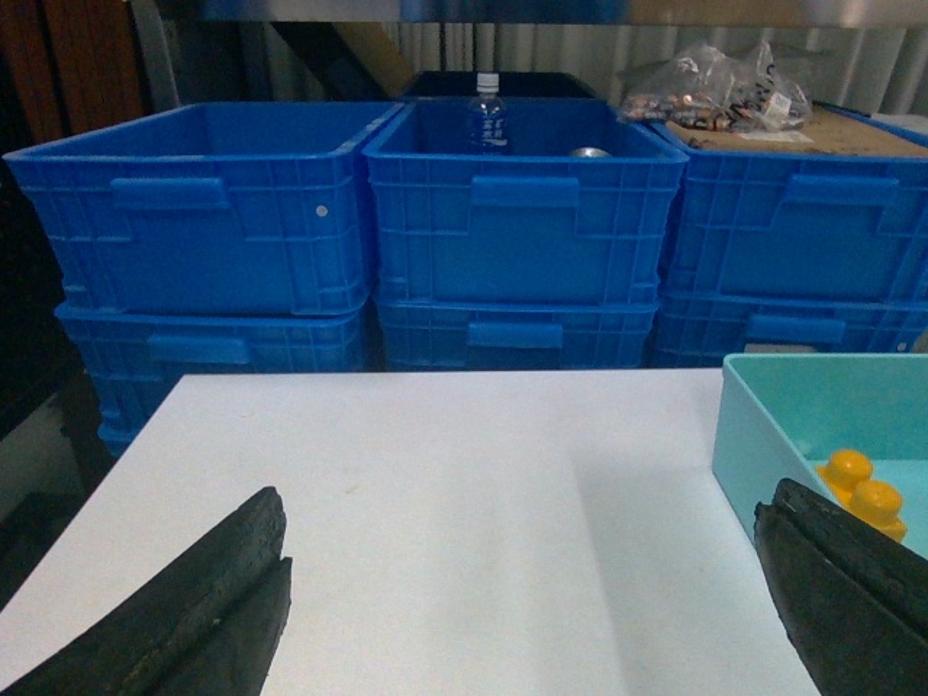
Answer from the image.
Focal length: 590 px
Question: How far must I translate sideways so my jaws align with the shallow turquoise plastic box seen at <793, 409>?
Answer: Something like 24 cm right.

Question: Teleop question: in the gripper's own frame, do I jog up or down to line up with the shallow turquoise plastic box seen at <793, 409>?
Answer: The gripper should go down.

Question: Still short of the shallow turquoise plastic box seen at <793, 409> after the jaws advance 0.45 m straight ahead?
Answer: no

